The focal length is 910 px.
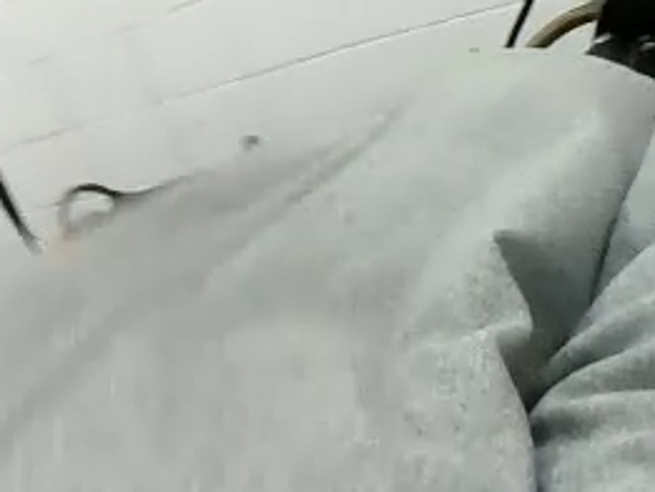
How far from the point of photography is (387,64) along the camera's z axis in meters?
1.71

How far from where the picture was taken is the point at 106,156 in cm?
207.3

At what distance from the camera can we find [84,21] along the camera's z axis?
75.00 inches

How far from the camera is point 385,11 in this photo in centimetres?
166.5

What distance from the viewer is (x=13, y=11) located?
1.95 metres

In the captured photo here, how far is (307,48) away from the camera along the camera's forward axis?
175.8cm

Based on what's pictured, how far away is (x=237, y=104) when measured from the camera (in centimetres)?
187.3

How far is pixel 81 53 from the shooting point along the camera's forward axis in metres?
1.95

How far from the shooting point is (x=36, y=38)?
1.97 m
